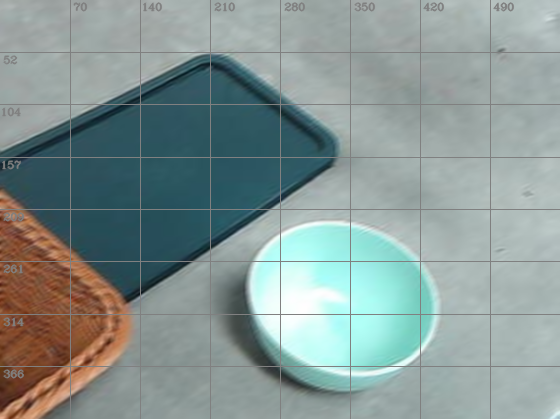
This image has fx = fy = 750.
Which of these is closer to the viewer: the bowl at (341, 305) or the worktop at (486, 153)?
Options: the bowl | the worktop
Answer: the bowl
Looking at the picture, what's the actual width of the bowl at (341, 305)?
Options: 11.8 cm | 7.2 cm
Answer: 11.8 cm
